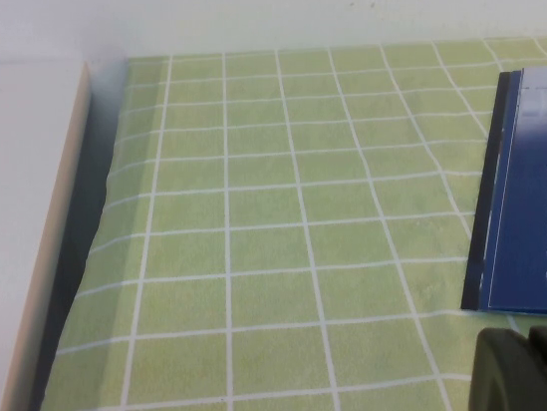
I'm trying to figure out if pixel (212,162) or pixel (338,11) is closer to the camera. Which? pixel (212,162)
How far from pixel (169,336) is pixel (462,217), in millimetres? Just the number. 194
I'm trying to figure out if pixel (1,316) or pixel (462,217) is closer to the camera. Which? pixel (1,316)
Compute the depth of pixel (430,388) in camera coordinates. (Unit: millimetres) Just the number. 282
